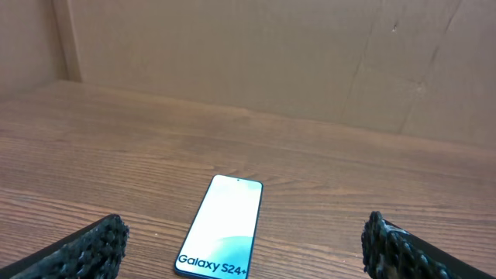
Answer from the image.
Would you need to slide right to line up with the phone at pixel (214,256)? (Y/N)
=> N
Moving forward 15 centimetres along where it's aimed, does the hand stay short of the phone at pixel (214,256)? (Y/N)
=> N
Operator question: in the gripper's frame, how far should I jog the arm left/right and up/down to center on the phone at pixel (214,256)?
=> left by 3.5 centimetres; down by 15.1 centimetres
